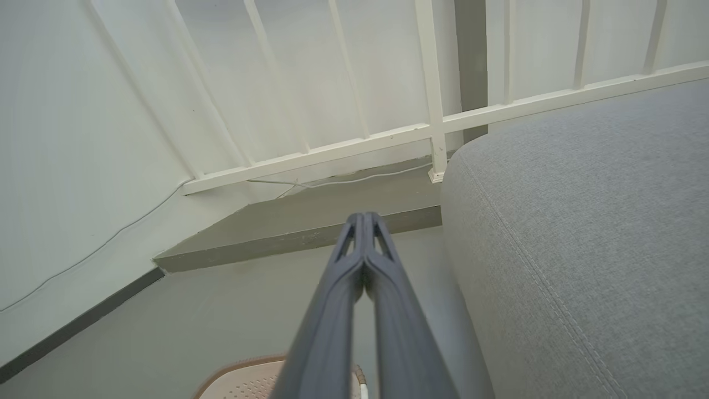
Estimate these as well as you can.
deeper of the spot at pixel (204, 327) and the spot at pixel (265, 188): The spot at pixel (265, 188).
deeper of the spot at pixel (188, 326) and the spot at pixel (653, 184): The spot at pixel (188, 326).
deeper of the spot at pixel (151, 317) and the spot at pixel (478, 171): The spot at pixel (151, 317).
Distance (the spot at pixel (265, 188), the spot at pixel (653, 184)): 106.0 centimetres.
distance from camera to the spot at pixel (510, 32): 64.3 centimetres.
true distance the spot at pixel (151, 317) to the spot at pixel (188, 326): 17.2 centimetres.
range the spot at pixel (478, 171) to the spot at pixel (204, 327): 75.5 centimetres.
